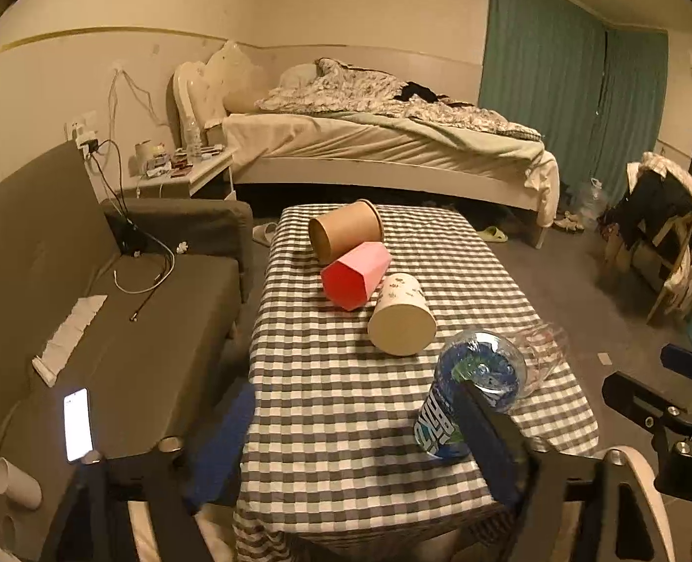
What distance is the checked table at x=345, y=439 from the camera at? It's 24.6cm away.
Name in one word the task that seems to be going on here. Grasping
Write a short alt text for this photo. Assorted cups on a checkered tablecloth in a bedroom
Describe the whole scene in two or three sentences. Several cups, including brown, pink, white printed and clear ones, sit or lie on a table with a checkered cloth, with dark gripper parts in the foreground. A grey-brown sofa with a phone and cables on it is at the left. Behind the table are a bed with rumpled bedding, a cluttered nightstand and green curtains.
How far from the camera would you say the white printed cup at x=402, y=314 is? About 30.0cm.
